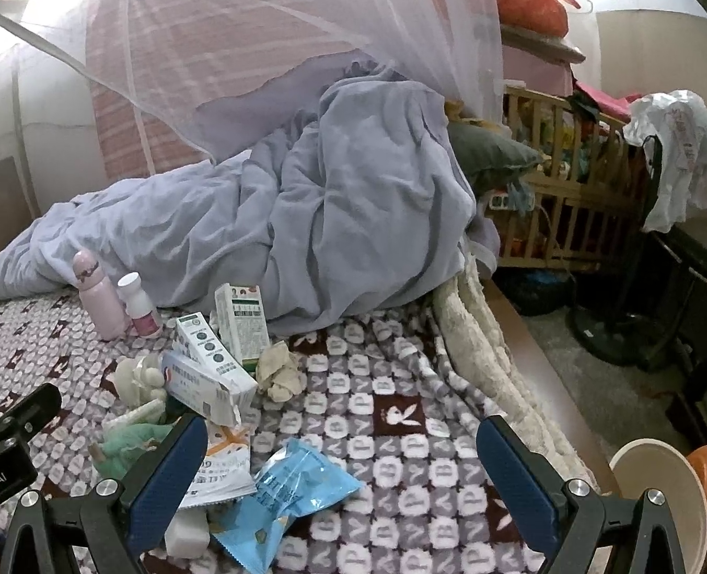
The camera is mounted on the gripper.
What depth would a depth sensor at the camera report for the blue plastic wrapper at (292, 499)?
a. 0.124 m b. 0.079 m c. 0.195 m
c.
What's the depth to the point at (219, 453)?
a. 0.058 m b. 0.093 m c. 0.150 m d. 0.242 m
d.
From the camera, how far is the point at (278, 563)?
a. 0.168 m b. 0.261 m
a.
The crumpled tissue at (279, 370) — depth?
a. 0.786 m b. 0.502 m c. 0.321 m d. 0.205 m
c.
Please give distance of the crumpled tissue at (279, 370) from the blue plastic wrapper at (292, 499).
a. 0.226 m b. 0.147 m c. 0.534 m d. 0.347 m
b.
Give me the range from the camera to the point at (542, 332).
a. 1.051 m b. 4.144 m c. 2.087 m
a.
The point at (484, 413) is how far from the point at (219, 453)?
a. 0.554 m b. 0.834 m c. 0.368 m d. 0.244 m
d.
